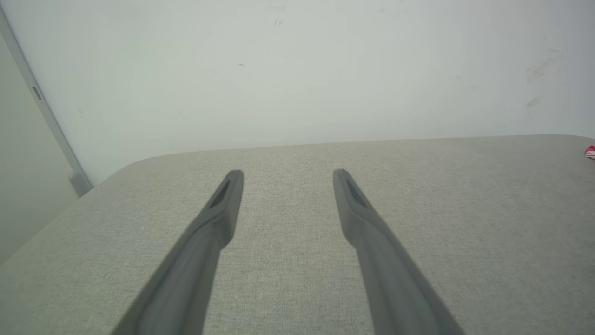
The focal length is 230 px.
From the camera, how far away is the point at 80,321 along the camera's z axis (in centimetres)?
19.8

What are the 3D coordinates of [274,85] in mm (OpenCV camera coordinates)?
(-67, -207, 636)

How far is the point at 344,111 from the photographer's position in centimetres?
67.3

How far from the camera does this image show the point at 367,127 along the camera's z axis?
0.70 metres

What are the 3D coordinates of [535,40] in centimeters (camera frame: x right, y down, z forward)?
(64.2, -32.4, 58.0)

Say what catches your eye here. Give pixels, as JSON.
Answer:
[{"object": "garment", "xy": [590, 151]}]

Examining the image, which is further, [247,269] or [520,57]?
[520,57]

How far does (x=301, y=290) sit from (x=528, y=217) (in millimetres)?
286

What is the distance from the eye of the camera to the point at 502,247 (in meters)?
0.23

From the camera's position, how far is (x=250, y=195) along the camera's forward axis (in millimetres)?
339

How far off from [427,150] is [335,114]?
11.79 inches

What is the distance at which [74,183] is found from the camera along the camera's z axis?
0.73 m

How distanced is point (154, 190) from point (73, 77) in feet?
1.81

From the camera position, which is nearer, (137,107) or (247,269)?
(247,269)

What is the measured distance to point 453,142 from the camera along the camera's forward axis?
471 mm

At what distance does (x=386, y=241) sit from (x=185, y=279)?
0.192 feet

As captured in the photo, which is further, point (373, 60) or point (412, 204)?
point (373, 60)

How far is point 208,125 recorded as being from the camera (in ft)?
2.28
